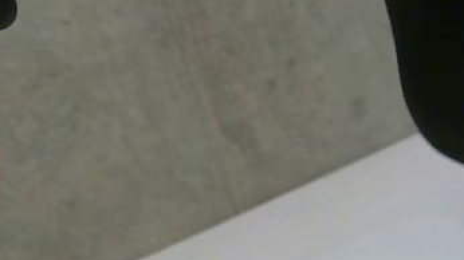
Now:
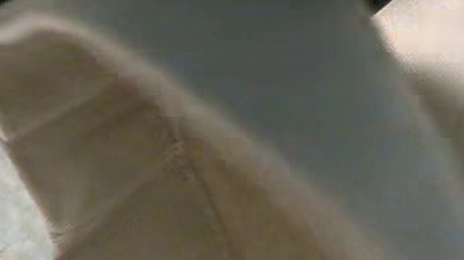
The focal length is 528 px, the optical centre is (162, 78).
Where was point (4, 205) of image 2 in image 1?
[109, 116]
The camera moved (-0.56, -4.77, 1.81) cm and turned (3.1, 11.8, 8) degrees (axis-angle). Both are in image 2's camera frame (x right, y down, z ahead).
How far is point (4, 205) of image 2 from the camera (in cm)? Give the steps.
In image 1: (109, 116)
Lens distortion: small
Without the rotation = (109, 116) rotated by (-3.1, -11.8, -8) degrees = (3, 162)
Shift in y = 162 − 205 = -43 px
Pixels from centre = 162 − 78 = 84 px
Depth = (focal length × move down − pixels from centre × move ahead) ÷ shift = (528 × (-4.77) − 84 × 1.81) ÷ (-43) = (-2518.56 − 152.04) ÷ (-43) = -2670.6 ÷ (-43) = 62.1 cm
